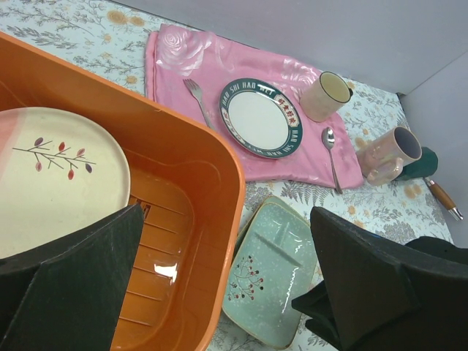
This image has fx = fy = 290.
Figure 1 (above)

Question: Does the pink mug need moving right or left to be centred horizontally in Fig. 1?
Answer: left

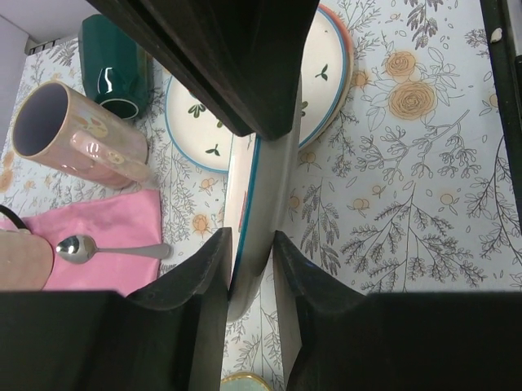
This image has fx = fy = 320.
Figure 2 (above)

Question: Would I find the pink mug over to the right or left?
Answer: left

